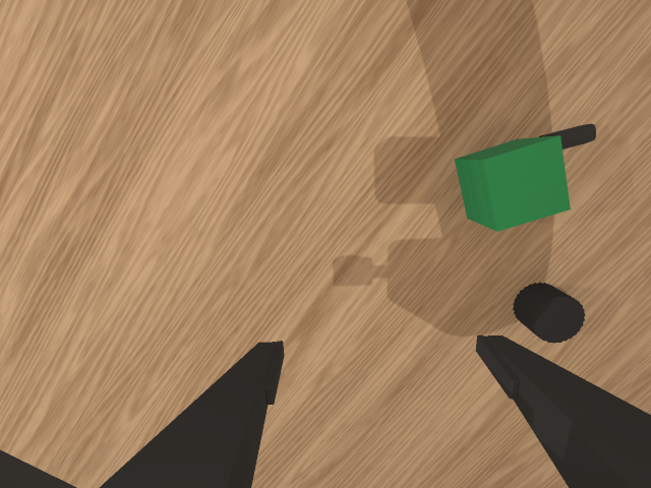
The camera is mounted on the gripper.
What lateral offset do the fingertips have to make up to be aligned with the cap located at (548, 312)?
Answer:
Estimate: 6.2 in right.
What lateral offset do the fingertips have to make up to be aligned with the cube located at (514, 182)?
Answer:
Estimate: 4.1 in right.
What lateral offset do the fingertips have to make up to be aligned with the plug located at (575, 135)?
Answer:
Estimate: 6.5 in right.
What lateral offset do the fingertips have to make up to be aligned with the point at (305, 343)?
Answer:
Estimate: 1.6 in left.
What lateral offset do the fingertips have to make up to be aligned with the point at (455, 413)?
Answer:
Estimate: 4.1 in right.
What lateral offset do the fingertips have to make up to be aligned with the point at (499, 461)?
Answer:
Estimate: 6.1 in right.
